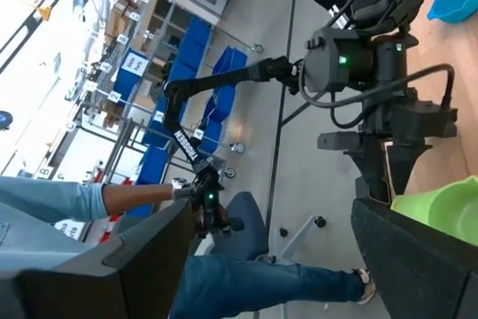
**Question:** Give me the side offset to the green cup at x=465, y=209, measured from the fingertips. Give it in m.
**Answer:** Right: 0.255 m.

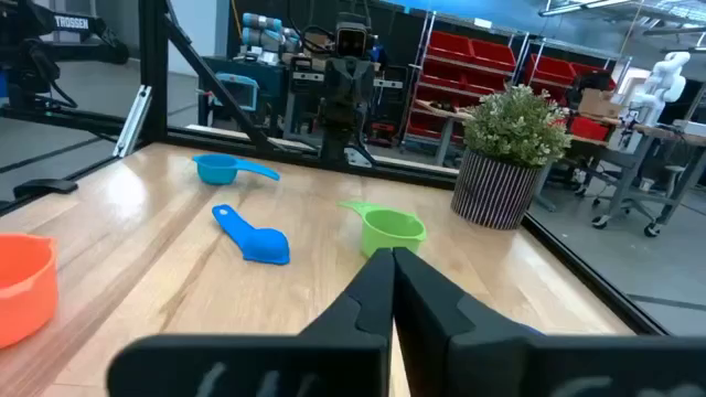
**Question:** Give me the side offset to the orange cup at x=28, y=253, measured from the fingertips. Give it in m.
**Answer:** Left: 0.273 m.

